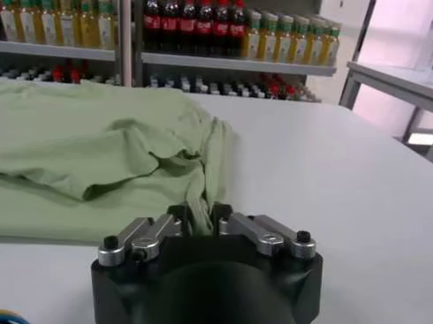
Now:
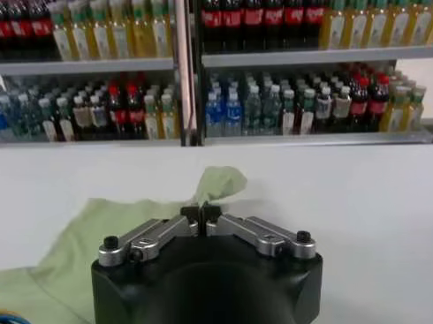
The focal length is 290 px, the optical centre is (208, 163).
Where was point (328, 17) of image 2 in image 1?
[247, 33]
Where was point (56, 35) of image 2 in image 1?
[3, 15]
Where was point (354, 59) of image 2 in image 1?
[269, 70]
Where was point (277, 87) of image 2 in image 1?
[206, 87]
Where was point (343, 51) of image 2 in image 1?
[259, 63]
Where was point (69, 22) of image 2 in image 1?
[17, 5]
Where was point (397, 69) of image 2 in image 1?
[306, 85]
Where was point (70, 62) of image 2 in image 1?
[14, 42]
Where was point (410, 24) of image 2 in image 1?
[308, 48]
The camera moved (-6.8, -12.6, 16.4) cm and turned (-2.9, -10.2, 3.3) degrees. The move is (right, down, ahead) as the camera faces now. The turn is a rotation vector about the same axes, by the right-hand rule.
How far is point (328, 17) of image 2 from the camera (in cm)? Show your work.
Match in image 1: (247, 33)
Lens distortion: small
Without the rotation = (247, 33) rotated by (2.9, 10.2, -3.3) degrees = (294, 6)
Shift in x = 294 - 328 = -34 px
Pixels from centre = 294 - 208 = 86 px
Depth = (focal length · move right - pixels from centre · move ahead) / shift = (290 · (-6.8) - 86 · 16.4) / (-34) = (-1972 - 1410.4) / (-34) = -3382.4 / (-34) = 99.5 cm
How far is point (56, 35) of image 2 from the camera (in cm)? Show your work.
Match in image 1: (3, 15)
Lens distortion: small
Without the rotation = (3, 15) rotated by (2.9, 10.2, -3.3) degrees = (61, 22)
Shift in y = 22 - 35 = -13 px
Pixels from centre = 22 - 163 = -141 px
Depth = (focal length · move down - pixels from centre · move ahead) / shift = (290 · (-12.6) - (-141) · 16.4) / (-13) = (-3654 - (-2312.4)) / (-13) = -1341.6 / (-13) = 103.2 cm
